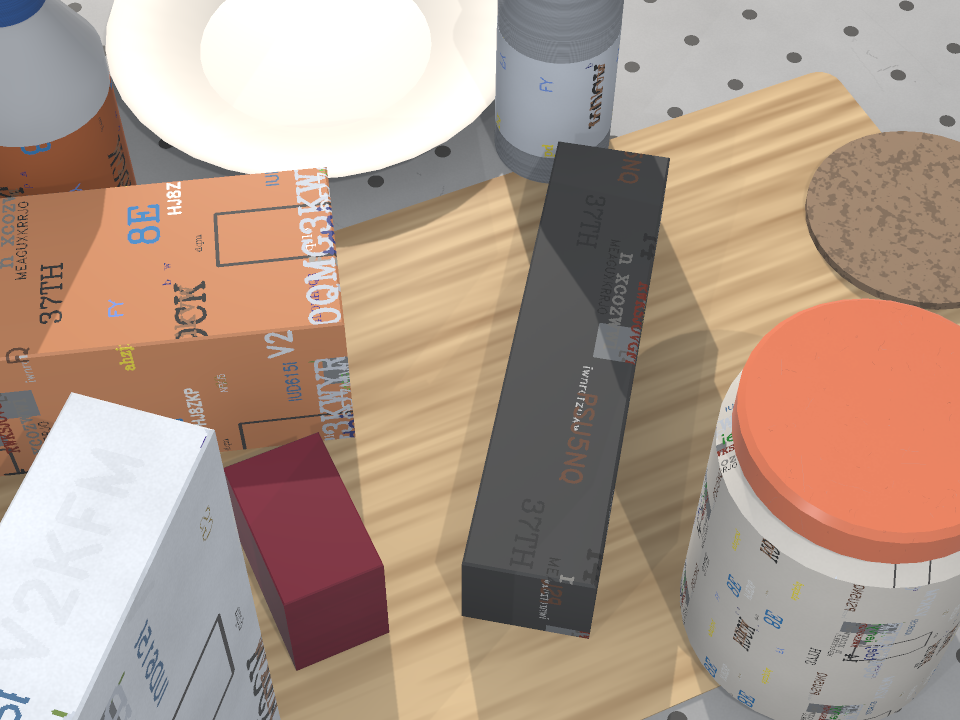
The distance from the camera to the box seen at [566, 395] is 54.5 cm.
Compared with the jar seen at [832, 515], point [224, 454] is farther from the lens by 15.2 cm.
From where the picture was taken, point [185, 224] is about 54.7 cm away.
